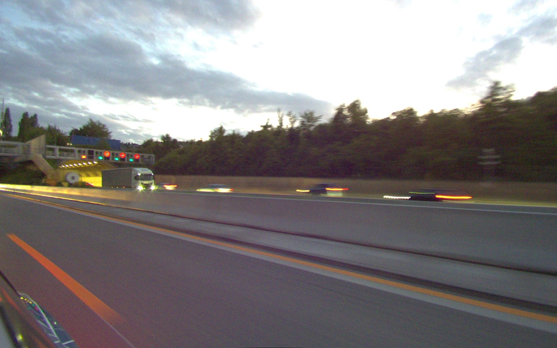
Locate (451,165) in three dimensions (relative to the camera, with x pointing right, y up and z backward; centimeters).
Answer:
(1856, 73, -3026)

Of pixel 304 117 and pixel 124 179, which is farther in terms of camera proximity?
pixel 304 117

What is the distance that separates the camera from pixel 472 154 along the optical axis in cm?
3036

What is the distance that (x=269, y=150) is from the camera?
52161 millimetres

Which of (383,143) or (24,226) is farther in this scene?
(383,143)

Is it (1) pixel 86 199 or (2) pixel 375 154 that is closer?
(1) pixel 86 199

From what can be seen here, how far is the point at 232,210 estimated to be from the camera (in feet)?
28.4

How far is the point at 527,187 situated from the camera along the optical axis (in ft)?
81.4

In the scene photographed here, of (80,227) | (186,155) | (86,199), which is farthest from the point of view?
(186,155)

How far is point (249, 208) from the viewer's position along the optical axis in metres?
8.18

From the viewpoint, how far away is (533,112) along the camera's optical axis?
97.1 ft

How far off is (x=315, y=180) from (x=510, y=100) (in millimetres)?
24787

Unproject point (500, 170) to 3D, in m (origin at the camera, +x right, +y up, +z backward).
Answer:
(22.40, 0.21, -28.64)

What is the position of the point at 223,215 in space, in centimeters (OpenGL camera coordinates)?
(-156, -125, -885)

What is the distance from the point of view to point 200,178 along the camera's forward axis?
58864 mm

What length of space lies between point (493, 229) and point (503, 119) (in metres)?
37.5

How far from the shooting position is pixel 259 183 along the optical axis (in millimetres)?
47281

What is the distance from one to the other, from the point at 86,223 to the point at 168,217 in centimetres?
265

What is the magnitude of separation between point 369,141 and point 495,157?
14.1 m

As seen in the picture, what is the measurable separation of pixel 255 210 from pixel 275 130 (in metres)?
49.9

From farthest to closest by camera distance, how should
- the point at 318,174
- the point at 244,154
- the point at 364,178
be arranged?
the point at 244,154 → the point at 318,174 → the point at 364,178

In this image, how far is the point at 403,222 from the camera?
17.9 ft

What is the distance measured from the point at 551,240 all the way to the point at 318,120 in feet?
189
